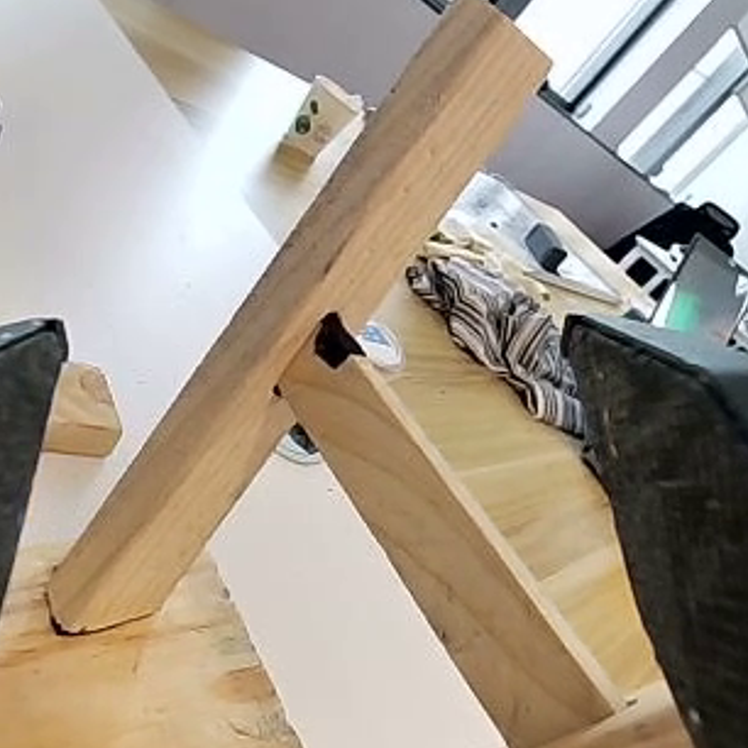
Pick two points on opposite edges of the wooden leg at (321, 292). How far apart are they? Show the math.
Actual span ≈ 20.5 cm
Opposite edges: (84, 630), (510, 25)
Span in pixels = √((510 - 84)² + (630 - 25)²) = 740 px
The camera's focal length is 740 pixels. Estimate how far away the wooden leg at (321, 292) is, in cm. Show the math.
Depth = focal length × actual span / span in pixels = 740 × 20.5 / 740 = 20.5 cm
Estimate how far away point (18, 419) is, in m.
0.089
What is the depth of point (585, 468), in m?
0.668
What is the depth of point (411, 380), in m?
0.591
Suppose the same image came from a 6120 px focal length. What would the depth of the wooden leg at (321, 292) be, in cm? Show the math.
Depth = focal length × actual span / span in pixels = 6120 × 20.5 / 740 = 169.5 cm
